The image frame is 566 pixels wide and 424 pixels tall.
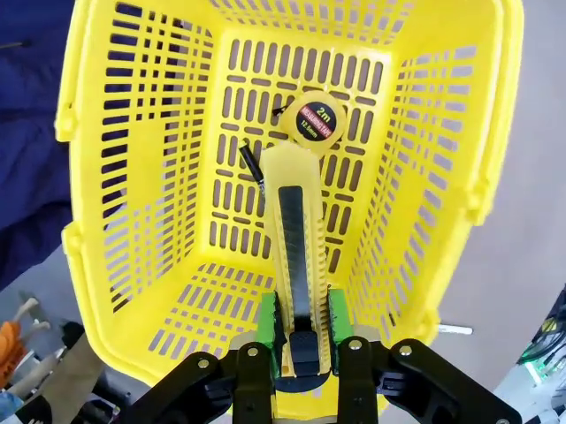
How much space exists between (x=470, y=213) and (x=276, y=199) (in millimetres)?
106

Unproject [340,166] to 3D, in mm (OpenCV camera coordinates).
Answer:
(64, -52, 338)

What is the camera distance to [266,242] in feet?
1.262

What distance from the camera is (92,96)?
0.176 metres

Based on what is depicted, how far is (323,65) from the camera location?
305mm

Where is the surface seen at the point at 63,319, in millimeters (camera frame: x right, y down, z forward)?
(-1644, 786, 1925)

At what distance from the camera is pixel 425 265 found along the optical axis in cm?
18.3

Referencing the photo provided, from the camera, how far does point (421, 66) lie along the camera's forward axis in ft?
0.730

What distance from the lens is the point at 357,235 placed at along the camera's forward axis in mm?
357

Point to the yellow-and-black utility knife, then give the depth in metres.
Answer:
(296, 257), 0.124 metres

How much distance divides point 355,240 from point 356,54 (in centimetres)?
20.5

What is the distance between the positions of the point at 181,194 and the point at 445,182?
25.6 cm

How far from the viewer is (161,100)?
24.9 cm

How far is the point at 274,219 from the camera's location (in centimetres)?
12.0

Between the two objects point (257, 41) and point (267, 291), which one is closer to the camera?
point (257, 41)

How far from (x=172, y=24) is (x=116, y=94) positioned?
85 mm

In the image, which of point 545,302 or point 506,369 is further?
point 506,369

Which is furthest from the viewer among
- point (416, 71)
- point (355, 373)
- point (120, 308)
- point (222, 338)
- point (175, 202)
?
point (175, 202)
